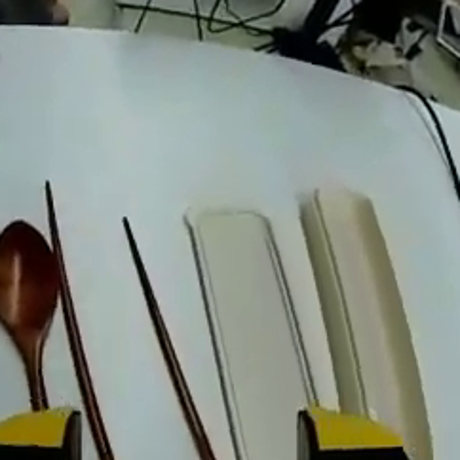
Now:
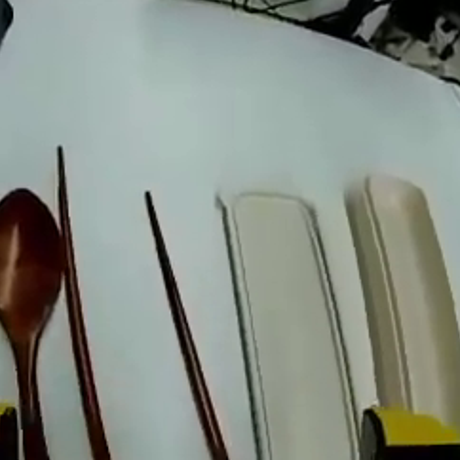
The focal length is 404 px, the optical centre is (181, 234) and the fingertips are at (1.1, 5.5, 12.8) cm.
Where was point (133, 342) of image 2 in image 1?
[121, 344]
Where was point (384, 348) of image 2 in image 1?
[339, 344]
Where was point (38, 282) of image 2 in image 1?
[39, 299]
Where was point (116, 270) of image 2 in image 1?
[102, 284]
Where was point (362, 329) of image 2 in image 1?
[318, 327]
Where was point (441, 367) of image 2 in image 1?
[393, 360]
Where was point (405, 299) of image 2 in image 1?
[356, 300]
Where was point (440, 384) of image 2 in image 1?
[392, 375]
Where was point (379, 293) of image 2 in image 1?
[331, 295]
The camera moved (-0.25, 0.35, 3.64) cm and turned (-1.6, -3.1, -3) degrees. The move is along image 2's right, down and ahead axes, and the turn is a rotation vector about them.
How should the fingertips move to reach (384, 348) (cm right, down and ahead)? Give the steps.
Match in image 1: (339, 344)
Lens distortion: too large to triangulate
Depth: about 19.2 cm
Right of the camera: about 11.0 cm
Down from the camera: about 6.2 cm
Offset = (right, down, depth) - fingertips = (11.0, 6.2, 19.2) - (1.1, 5.5, 12.8) = (9.9, 0.7, 6.4) cm
Between the fingers? no
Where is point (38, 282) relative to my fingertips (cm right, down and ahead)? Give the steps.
Match in image 1: (39, 299)
Lens distortion: too large to triangulate
Depth: about 16.6 cm
Right of the camera: about -6.2 cm
Down from the camera: about 2.1 cm
Offset = (right, down, depth) - fingertips = (-6.2, 2.1, 16.6) - (1.1, 5.5, 12.8) = (-7.3, -3.4, 3.8) cm
Between the fingers? no
